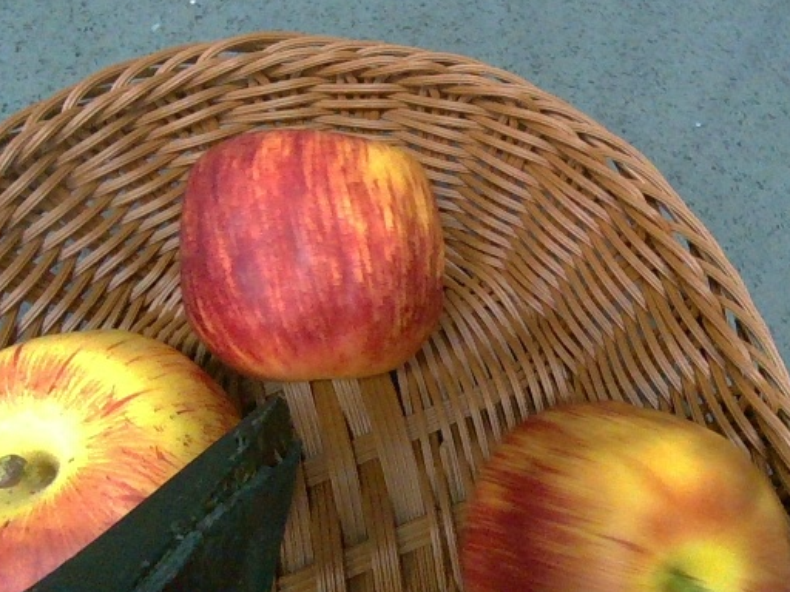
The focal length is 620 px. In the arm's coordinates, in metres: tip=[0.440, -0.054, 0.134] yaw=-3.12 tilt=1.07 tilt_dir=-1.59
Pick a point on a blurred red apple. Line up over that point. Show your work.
Blurred red apple: at (628, 531)
Spot straight below the gripper: (503, 468)
Offset right in the picture ~ 0.022 m
Offset up in the picture ~ -0.014 m
Picture right, in the arm's axes = (cos(yaw), sin(yaw)) = (cos(-3.12), sin(-3.12)) = (-1.000, -0.022)
Picture up, in the arm's axes = (-sin(yaw), cos(yaw)) = (0.022, -1.000)
Move = offset right * picture right + offset up * picture up = 0.022 * (-1.000, -0.022) + (-0.014) * (0.022, -1.000) = (-0.022, 0.014) m
Goal = tip + move = (0.440, -0.054) + (-0.022, 0.014) = (0.418, -0.040) m
Distance to move = sqrt((-0.022)**2 + 0.014**2) = 0.026 m
Lined up before the move (within 0.02 m)? 0.026 >= 0.02, so no
